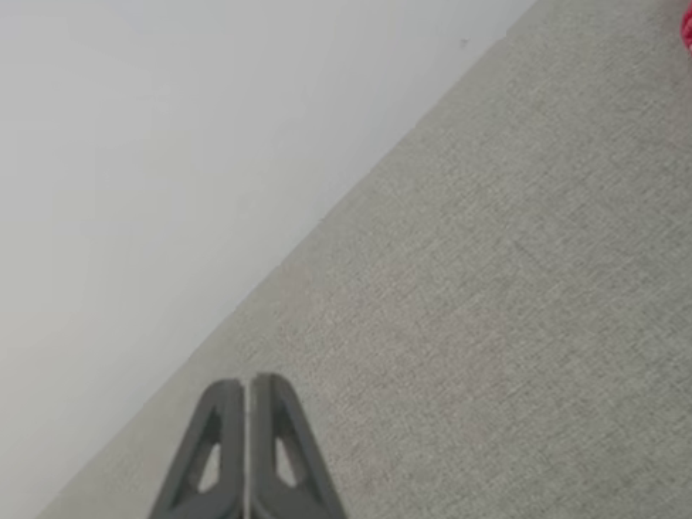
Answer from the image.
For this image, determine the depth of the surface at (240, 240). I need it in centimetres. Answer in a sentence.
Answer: Measured from the camera, the surface at (240, 240) is 65.6 centimetres away.
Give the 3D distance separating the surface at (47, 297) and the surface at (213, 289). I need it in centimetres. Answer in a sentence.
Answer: distance from the surface at (47, 297) to the surface at (213, 289) is roughly 15.7 centimetres
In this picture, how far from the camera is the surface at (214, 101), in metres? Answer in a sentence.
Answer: The camera sees the surface at (214, 101) at a depth of 0.602 metres.
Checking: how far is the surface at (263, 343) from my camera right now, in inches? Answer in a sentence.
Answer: The surface at (263, 343) lies at roughly 15.5 inches from the camera.
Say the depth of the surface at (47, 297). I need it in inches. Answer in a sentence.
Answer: From where the picture was taken, the surface at (47, 297) is about 24.6 inches away.
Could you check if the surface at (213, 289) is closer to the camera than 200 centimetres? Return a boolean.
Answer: true
